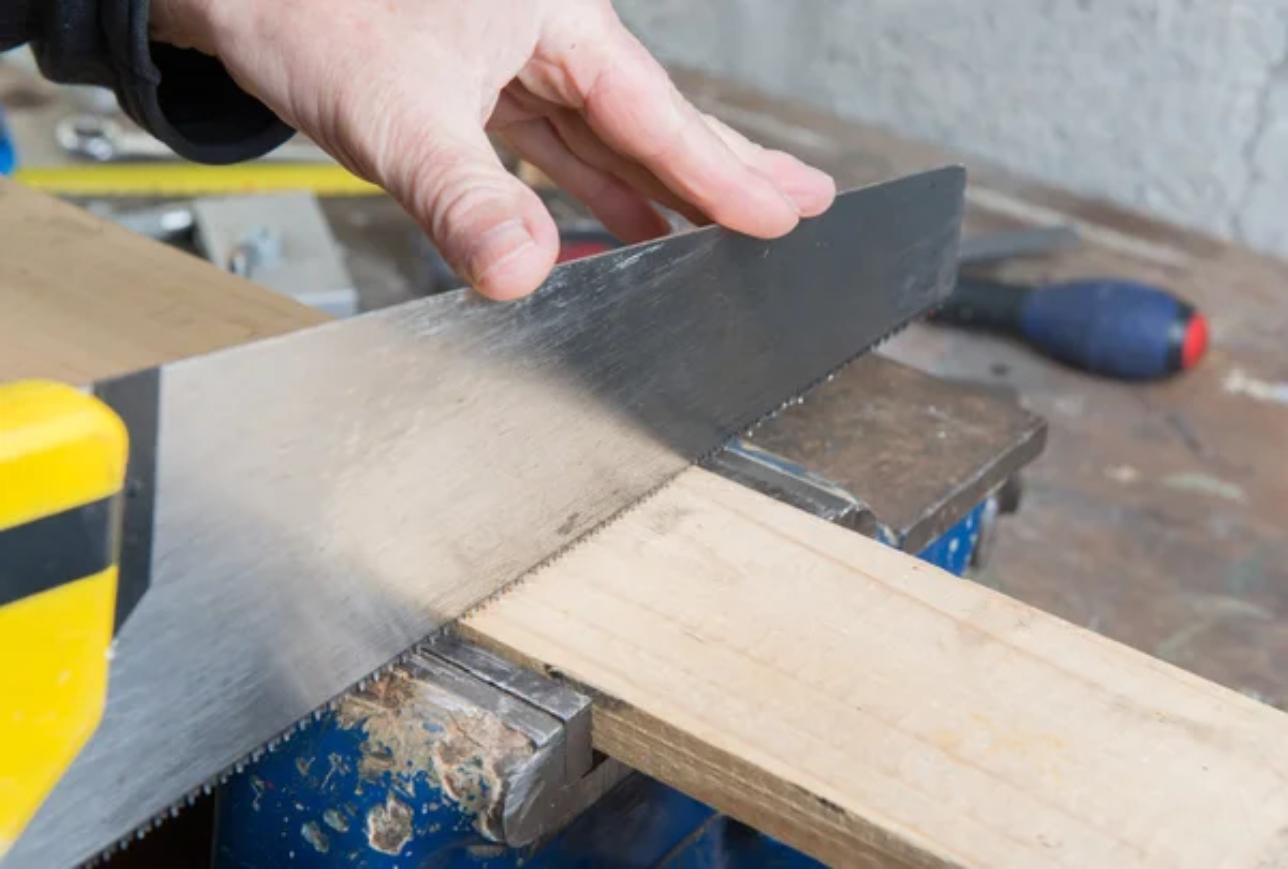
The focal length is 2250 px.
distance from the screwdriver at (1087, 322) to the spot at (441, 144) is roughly 48.2 centimeters
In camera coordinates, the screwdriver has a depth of 102.6 centimeters.
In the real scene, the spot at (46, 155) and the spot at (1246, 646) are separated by 58.0 centimeters, point to point.
